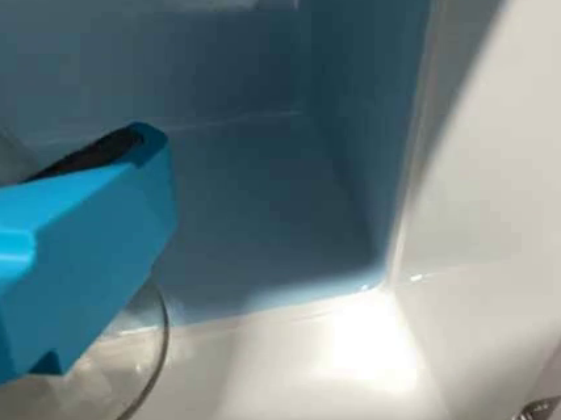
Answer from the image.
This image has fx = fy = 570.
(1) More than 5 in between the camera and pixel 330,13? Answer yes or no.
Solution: yes
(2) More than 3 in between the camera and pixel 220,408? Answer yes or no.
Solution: yes
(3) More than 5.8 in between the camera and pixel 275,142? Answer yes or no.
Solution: yes
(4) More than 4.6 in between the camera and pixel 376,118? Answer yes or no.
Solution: yes
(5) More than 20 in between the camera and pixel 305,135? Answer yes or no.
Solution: no
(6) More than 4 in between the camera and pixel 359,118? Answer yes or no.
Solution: yes
